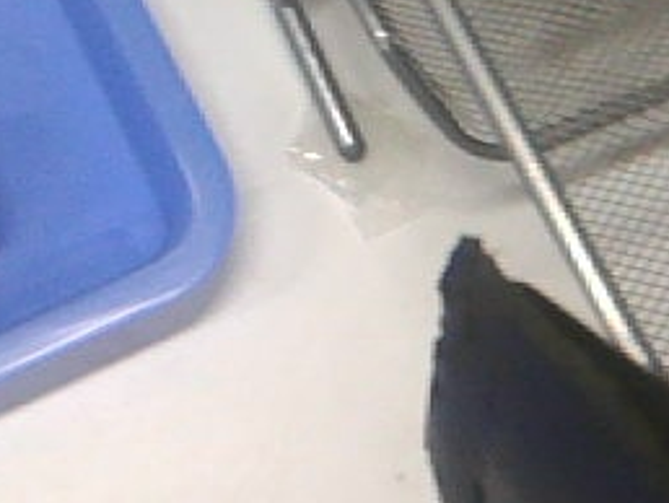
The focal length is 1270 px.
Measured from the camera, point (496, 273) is 5 inches away.
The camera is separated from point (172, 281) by 15 inches.
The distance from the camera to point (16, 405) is 16 inches.
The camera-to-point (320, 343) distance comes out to 16 inches.
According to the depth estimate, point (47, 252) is 16 inches from the camera.
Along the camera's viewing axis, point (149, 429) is 16 inches out.
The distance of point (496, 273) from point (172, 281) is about 11 inches.
